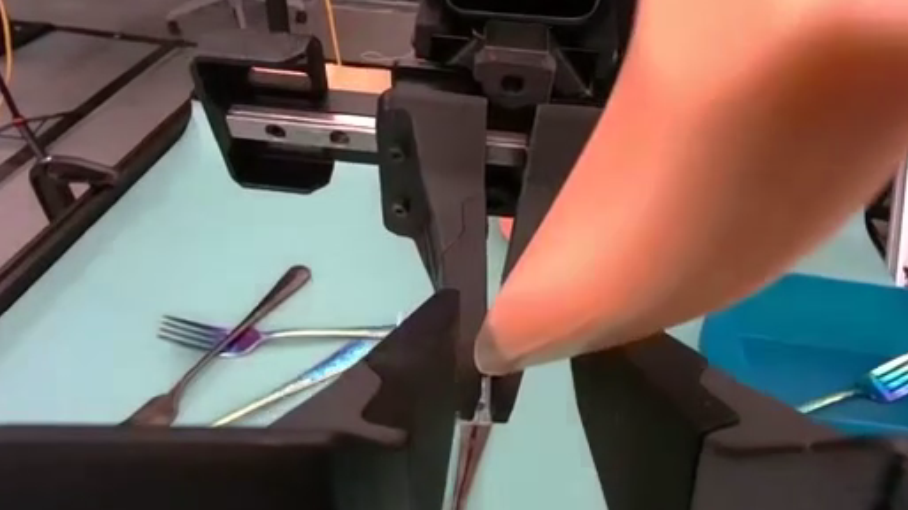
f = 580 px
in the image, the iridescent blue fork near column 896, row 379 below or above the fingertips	below
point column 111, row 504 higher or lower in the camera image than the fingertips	lower
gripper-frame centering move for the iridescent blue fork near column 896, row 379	12 in to the right; 8 in down
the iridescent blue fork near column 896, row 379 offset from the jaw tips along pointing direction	10 in
